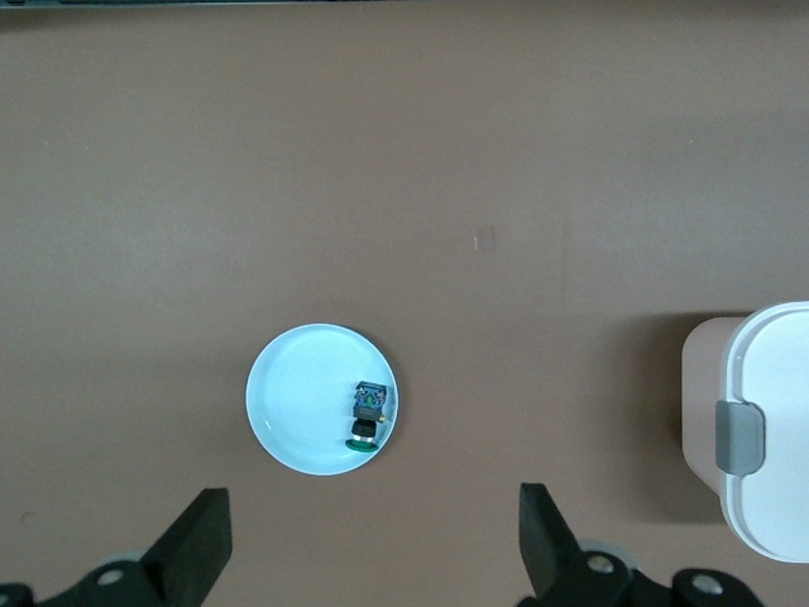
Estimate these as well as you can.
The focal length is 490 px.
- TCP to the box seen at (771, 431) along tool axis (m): 0.26
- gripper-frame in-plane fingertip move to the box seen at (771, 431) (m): right by 0.33, down by 0.07
